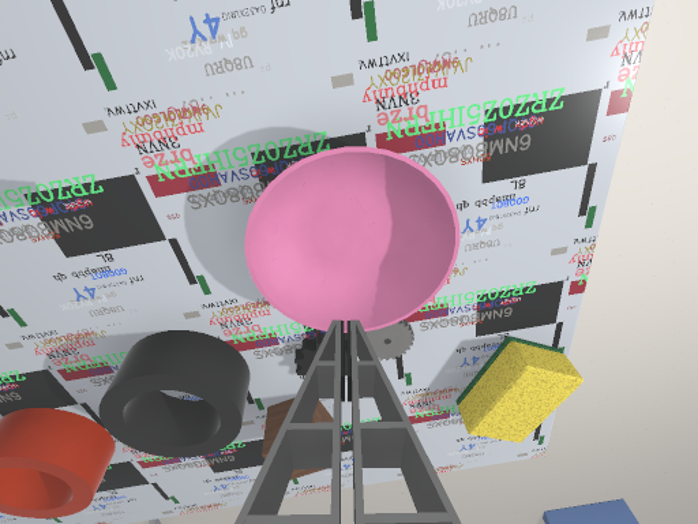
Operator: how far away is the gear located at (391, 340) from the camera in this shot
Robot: 0.335 m
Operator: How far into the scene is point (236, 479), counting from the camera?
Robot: 0.453 m
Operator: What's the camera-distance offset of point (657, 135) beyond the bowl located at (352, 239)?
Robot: 0.862 m
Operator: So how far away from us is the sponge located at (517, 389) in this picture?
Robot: 0.336 m
